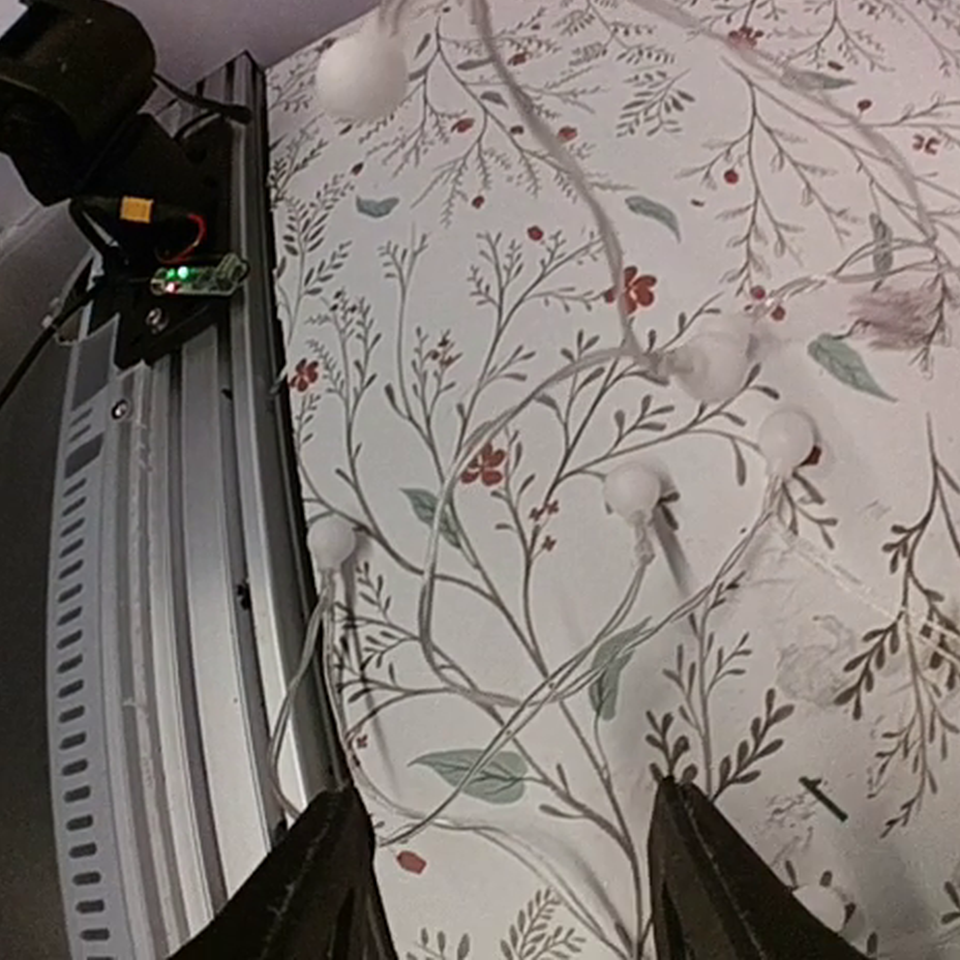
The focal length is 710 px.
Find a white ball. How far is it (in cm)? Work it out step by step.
Location: (632, 489)
Endpoints: (605, 492), (661, 492)
Size in pixels = 661 - 605 = 56 px
Real size ≈ 1.6 cm
Depth = focal length · real size / size in pixels = 710 · 1.6 / 56 = 20.3 cm
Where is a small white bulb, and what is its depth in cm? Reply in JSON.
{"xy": [789, 431], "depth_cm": 18.8}
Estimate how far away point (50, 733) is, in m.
0.236
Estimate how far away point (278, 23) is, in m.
0.469
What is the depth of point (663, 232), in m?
0.238
